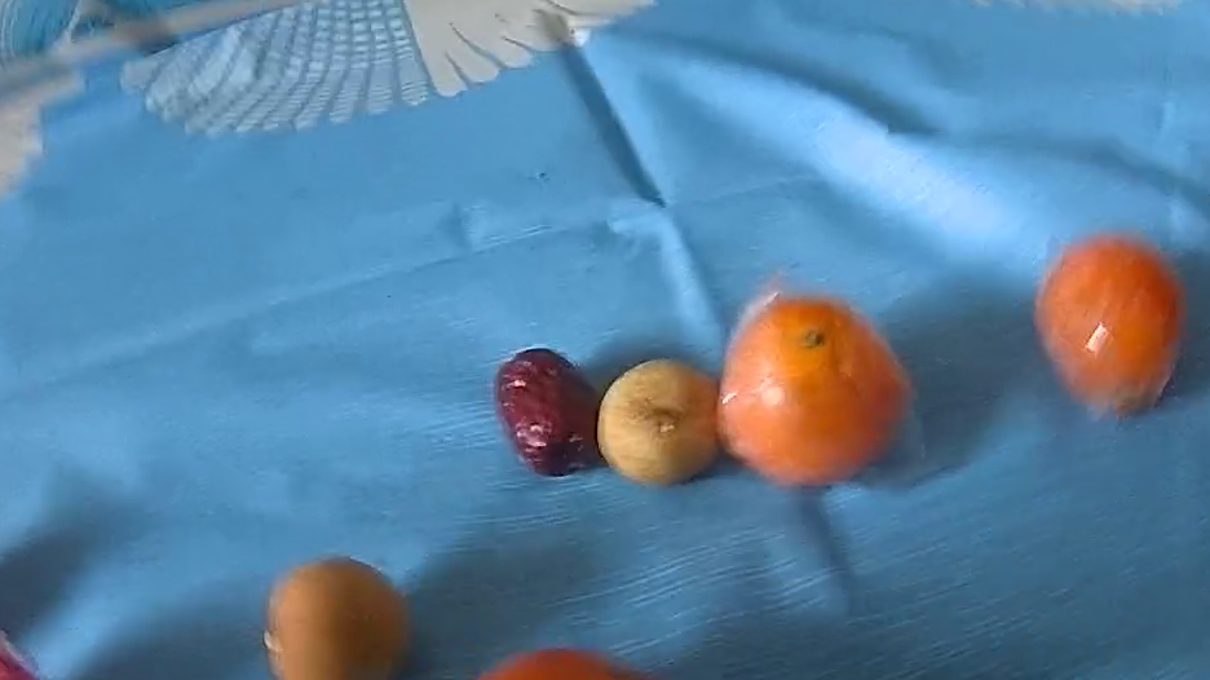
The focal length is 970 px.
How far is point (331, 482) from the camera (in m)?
0.207
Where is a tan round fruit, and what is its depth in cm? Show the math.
Location: (657, 428)
Opposite edges: (658, 360), (658, 484)
Size in the image = 484 − 360 = 124 px
Actual size ≈ 2.6 cm
Distance from the camera = focal length × actual size ÷ size in the image = 970 × 2.6 ÷ 124 = 20.3 cm
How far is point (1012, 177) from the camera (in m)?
0.250
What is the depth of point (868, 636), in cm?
16.7
